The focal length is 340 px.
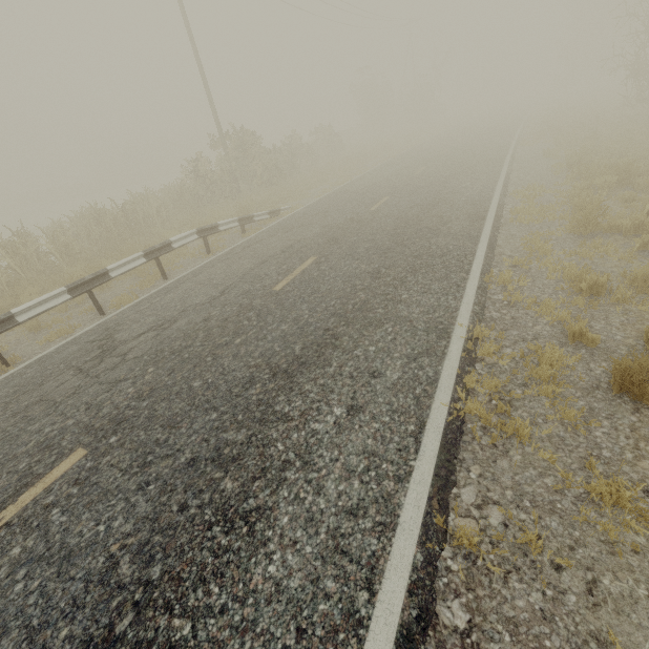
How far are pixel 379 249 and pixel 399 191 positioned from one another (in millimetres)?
6085

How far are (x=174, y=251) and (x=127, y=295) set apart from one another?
12.0 ft

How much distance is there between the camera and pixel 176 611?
2441 millimetres

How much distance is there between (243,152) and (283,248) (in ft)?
39.3

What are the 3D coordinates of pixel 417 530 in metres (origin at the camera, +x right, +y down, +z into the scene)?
(0.74, 1.65, 2.71)

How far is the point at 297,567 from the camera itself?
2.58 metres

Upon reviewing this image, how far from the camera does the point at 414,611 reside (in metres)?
2.33

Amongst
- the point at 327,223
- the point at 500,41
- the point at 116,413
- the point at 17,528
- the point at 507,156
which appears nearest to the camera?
the point at 17,528

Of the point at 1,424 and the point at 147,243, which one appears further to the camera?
the point at 147,243

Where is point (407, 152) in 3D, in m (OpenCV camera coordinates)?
(5.79, -11.94, 23.24)

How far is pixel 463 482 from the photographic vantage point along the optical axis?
310 centimetres

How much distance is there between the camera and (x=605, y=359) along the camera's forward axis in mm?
4136

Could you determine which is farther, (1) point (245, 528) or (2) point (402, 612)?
(1) point (245, 528)

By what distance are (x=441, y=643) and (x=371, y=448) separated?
1460 mm

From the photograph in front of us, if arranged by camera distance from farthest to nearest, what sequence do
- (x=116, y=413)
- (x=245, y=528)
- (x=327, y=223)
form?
(x=327, y=223)
(x=116, y=413)
(x=245, y=528)

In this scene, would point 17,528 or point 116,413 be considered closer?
point 17,528

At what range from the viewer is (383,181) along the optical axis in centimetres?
1529

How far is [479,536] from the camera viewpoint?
2719 mm

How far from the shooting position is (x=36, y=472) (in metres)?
3.74

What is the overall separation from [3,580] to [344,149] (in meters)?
33.9

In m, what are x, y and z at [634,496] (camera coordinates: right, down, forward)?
(2.56, 1.41, 2.80)

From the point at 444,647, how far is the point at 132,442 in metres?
3.51

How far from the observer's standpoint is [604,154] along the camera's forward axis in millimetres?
12698
